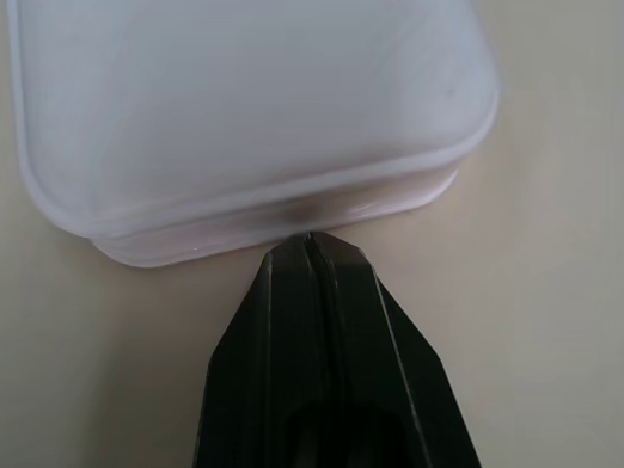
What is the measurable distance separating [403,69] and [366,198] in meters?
0.02

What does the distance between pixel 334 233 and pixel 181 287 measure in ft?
0.11

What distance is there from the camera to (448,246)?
100 millimetres

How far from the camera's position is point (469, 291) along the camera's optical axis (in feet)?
0.32

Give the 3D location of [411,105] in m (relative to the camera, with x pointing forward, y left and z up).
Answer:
(0.082, -0.017, 0.022)

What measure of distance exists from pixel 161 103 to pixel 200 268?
3.5cm

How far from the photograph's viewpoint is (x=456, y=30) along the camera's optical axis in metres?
0.09

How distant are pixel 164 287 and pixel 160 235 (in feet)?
0.06

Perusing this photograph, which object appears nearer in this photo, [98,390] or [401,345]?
[401,345]

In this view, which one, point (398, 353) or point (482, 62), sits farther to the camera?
point (482, 62)

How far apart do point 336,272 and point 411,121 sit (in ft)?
0.10

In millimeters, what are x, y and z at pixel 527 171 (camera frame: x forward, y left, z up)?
(105, -47, 14)

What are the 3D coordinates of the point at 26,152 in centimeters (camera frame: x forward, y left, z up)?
(7.9, 5.0, 1.4)

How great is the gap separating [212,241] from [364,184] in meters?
0.03

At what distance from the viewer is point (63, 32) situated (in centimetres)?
8.6

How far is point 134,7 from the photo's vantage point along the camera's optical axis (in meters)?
0.09

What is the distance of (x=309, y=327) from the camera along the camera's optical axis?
0.06 meters

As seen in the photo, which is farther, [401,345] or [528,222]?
[528,222]

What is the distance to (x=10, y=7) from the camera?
0.09 m

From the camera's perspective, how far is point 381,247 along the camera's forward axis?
0.10 meters

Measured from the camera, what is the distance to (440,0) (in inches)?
3.57
